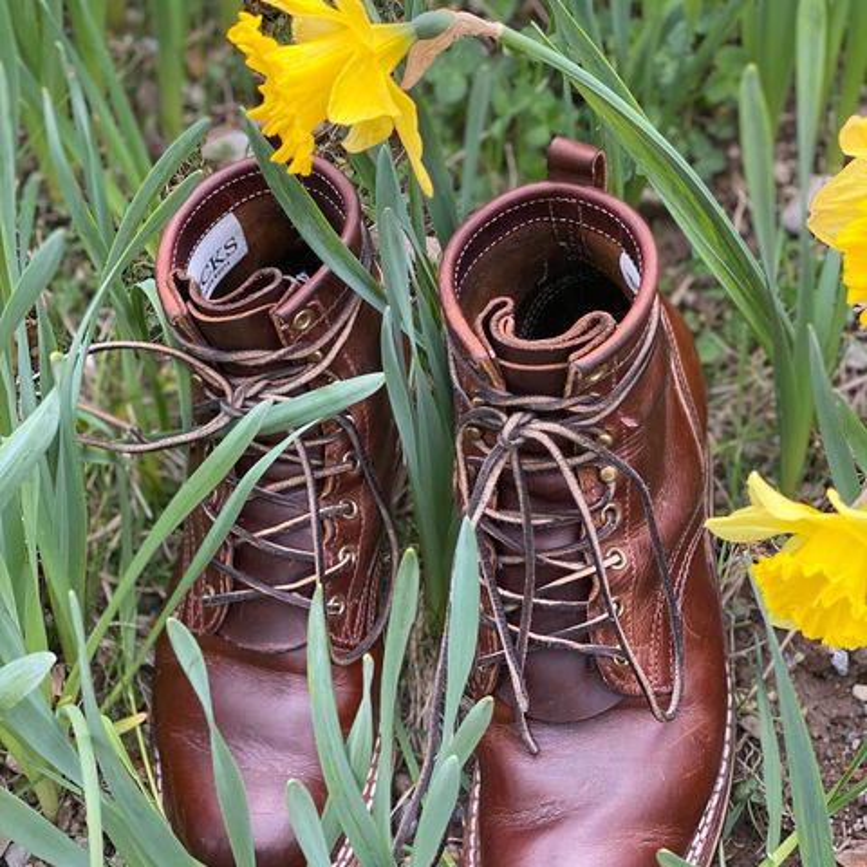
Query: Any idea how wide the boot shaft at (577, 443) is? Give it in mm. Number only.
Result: 102
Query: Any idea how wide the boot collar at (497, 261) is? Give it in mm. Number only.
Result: 95
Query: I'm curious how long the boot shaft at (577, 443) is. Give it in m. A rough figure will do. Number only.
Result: 0.24
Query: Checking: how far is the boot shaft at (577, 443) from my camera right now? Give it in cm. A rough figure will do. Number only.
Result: 89
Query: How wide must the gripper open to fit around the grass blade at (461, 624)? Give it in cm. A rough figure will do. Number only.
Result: 1
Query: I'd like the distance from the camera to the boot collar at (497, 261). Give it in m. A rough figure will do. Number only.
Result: 0.94
